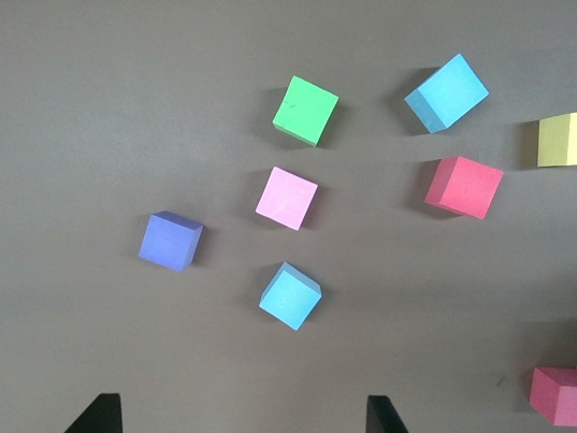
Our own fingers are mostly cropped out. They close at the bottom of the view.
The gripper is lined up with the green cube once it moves 5.3 centimetres to the right and 21.4 centimetres up.
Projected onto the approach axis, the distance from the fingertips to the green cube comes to 35.4 centimetres.
